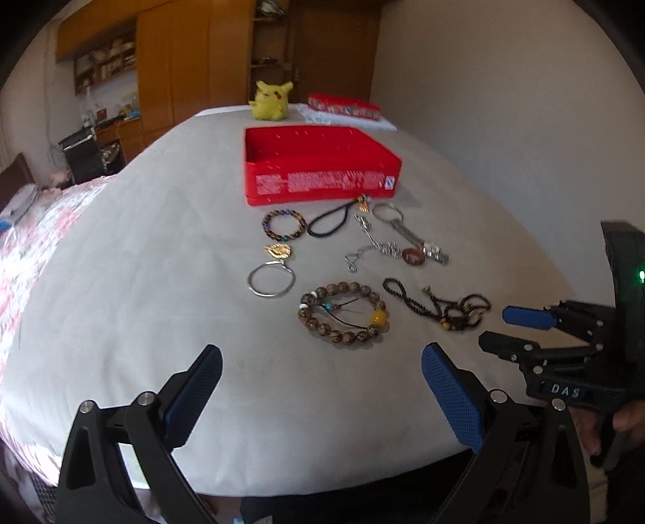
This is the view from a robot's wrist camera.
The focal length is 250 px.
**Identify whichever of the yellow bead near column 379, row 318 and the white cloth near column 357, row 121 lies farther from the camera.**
white cloth

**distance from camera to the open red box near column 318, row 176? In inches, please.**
13.2

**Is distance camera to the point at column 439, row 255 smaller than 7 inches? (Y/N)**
N.

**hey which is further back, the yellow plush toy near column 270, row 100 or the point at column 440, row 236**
yellow plush toy near column 270, row 100

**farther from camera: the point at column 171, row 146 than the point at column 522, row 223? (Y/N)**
N.

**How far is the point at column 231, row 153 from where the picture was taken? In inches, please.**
19.2

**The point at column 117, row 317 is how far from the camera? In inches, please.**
7.4

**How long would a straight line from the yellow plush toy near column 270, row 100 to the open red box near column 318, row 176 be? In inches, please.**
23.6

